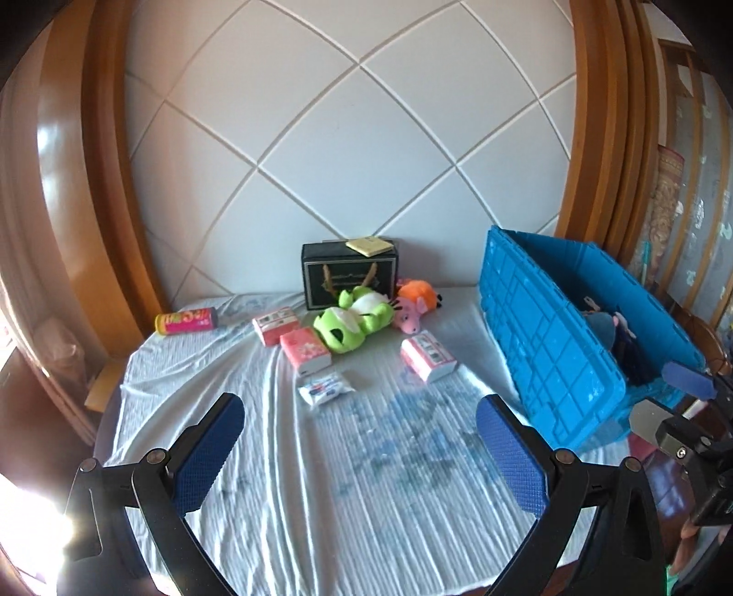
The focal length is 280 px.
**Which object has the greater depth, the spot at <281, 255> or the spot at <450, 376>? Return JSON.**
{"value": "spot at <281, 255>"}

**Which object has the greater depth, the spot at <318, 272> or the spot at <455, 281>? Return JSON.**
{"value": "spot at <455, 281>"}

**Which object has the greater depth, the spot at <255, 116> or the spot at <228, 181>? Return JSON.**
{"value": "spot at <228, 181>"}

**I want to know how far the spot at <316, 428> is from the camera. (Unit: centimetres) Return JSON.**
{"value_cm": 56}

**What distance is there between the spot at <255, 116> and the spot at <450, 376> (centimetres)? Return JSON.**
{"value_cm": 88}

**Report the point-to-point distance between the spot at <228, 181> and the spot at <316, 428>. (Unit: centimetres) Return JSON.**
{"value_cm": 72}

